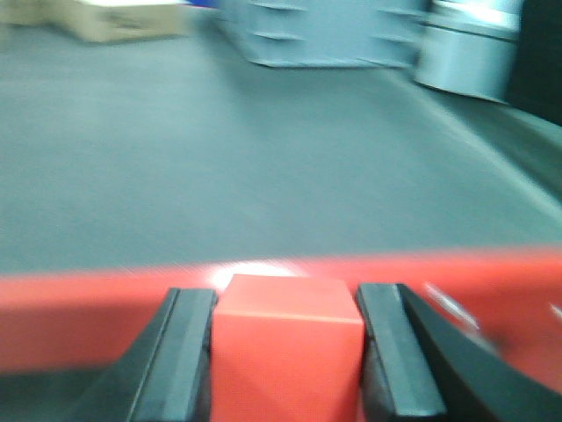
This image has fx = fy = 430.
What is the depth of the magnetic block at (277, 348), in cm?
8.8
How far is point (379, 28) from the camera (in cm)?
104.0
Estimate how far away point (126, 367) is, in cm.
7.7
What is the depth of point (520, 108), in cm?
84.8
